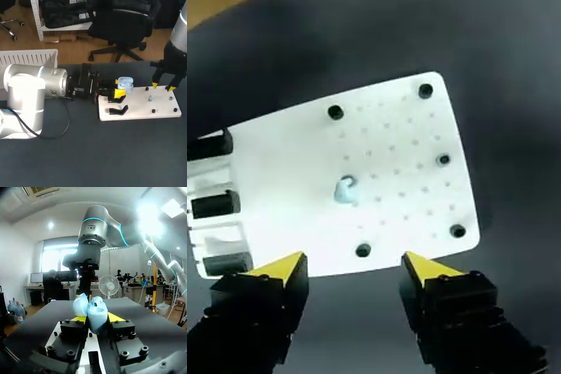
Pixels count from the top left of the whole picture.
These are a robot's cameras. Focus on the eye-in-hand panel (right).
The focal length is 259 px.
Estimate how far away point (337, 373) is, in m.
0.208
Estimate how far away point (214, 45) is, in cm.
27.2
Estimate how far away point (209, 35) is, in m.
0.276
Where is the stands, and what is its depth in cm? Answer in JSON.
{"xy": [215, 206], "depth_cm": 21.3}
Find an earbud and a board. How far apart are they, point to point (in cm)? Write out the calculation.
Earbud: pixel (345, 188), depth ≈ 21.2 cm
Board: pixel (389, 160), depth ≈ 21.7 cm
Offset in the image plane ≈ 4.3 cm
Depth offset = 21.7 - 21.2 = 0.5 cm
Total distance = sqrt(offset in the image plane^2 + depth offset^2) = sqrt(4.3^2 + 0.5^2) = 4.3 cm
